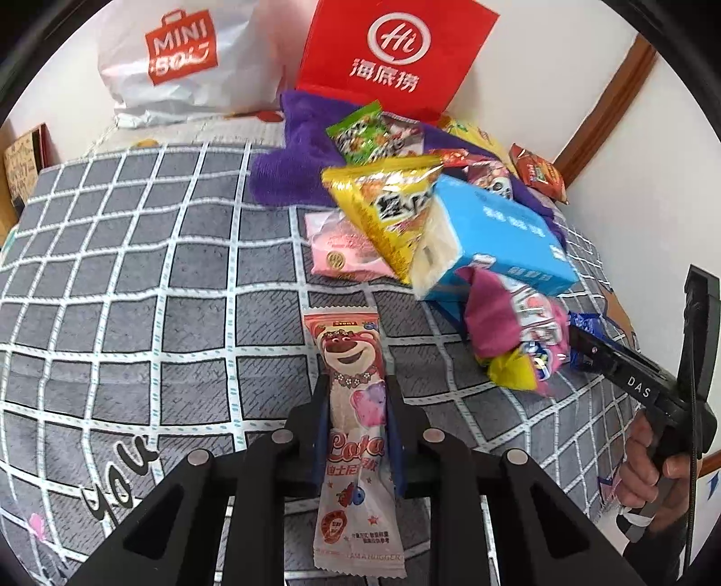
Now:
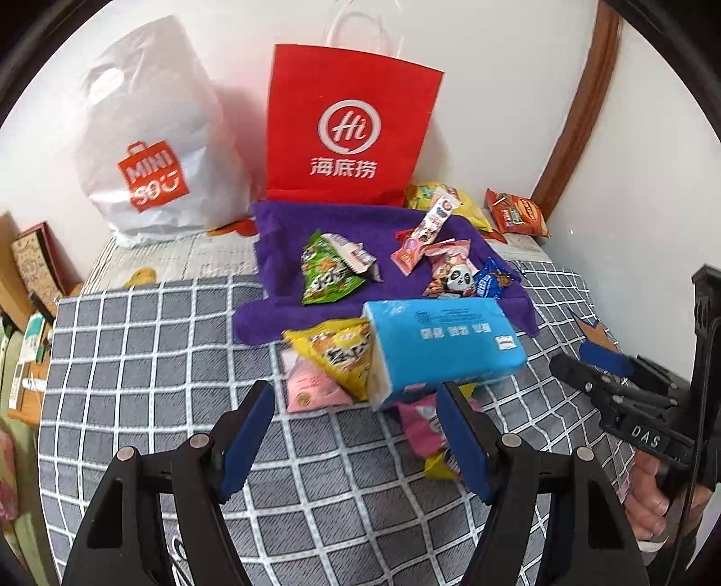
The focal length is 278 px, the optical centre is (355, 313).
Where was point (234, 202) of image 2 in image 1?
[261, 86]
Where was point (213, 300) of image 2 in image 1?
[224, 162]
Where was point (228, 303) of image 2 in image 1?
[243, 164]
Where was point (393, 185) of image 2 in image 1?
[431, 103]
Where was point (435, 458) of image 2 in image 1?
[511, 355]
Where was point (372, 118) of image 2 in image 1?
[423, 35]
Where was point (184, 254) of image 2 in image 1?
[195, 130]
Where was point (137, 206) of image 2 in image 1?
[154, 78]
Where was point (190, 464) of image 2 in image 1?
on the gripper
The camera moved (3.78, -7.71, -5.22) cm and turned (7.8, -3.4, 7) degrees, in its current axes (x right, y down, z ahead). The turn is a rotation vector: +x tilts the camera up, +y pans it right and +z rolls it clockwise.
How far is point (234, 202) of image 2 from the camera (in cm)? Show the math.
In image 1: (261, 86)
Lens distortion: too large to triangulate
Estimated depth ≈ 35.3 cm
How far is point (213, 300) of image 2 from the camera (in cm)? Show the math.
In image 1: (224, 162)
Lens distortion: too large to triangulate
Estimated depth ≈ 27.5 cm
